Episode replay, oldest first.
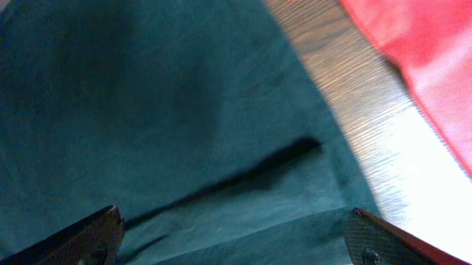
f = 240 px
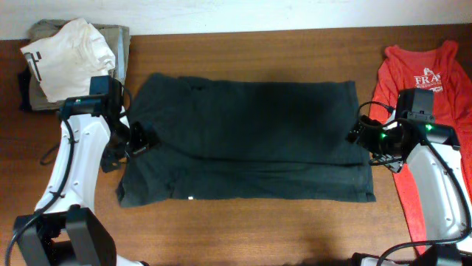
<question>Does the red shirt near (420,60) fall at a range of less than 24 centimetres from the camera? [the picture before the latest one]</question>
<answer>yes</answer>
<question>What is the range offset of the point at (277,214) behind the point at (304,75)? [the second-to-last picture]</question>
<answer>2.9 centimetres</answer>
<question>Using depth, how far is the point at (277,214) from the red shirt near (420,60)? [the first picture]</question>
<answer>16.8 centimetres</answer>
